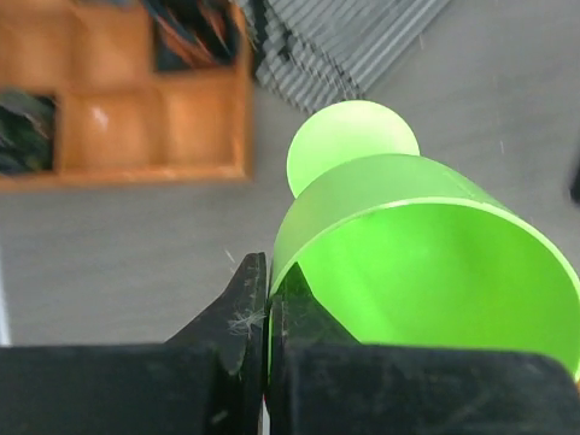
Input: From the camera, how far is pixel (340, 266)? (Unit: cm)
Output: approx. 17.4 cm
Input: Could you tell me how far apart pixel (579, 124) and the orange wooden compartment tray near (82, 174) really are? (Unit: cm)
Output: approx. 45.1 cm
Input: What's the camera's distance to the cup wall near (431, 247)? (Unit: cm)
Output: approx. 16.9 cm
Input: What distance is the orange wooden compartment tray near (82, 174) from the camera at? (Unit: cm)
Output: approx. 42.8 cm
Input: What is the distance between the camera and pixel (176, 292)? (Unit: cm)
Output: approx. 45.5 cm
